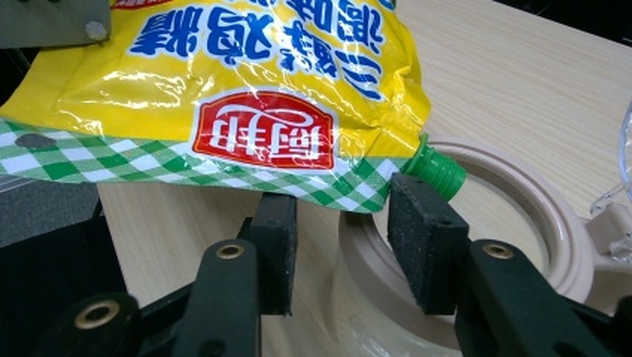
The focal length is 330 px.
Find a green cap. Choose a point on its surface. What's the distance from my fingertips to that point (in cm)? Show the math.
Where the fingertips would meet: pixel (341, 197), depth ≈ 11.2 cm
Green cap: pixel (431, 167), depth ≈ 10.0 cm
Forward = object depth - fingertip depth = 10.0 - 11.2 = -1.2 cm
Right of the fingertips ≈ 2.7 cm
Down from the fingertips ≈ -1.0 cm
Distance = √(forward² + right² + down²) = √((-1.2)² + 2.7² + (-1.0)²) = 3.1 cm
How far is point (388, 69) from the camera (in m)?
0.118
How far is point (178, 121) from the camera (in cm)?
9.5
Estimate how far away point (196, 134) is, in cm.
9.5
